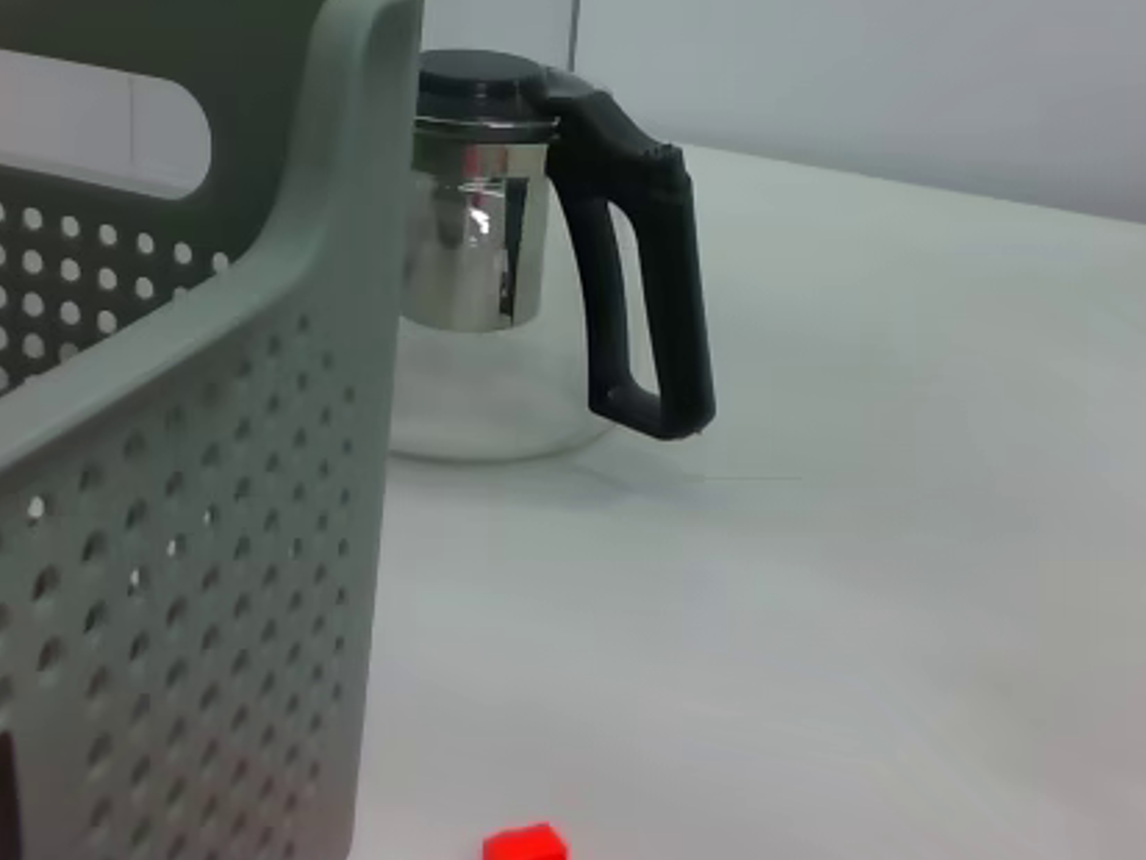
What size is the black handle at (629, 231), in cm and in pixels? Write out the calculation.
Real size ~ 11.1 cm
Edges: (604, 92), (667, 439)
Size in the image = sqrt((667 - 604)**2 + (439 - 92)**2) = 353 px
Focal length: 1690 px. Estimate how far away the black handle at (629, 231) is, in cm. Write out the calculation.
Distance from the camera = focal length * real size / size in the image = 1690 * 11.1 / 353 = 53.1 cm
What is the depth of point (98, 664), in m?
0.228
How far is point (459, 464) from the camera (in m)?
0.551
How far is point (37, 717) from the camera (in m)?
0.215
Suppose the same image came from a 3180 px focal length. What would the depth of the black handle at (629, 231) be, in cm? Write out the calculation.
Distance from the camera = focal length * real size / size in the image = 3180 * 11.1 / 353 = 100.0 cm
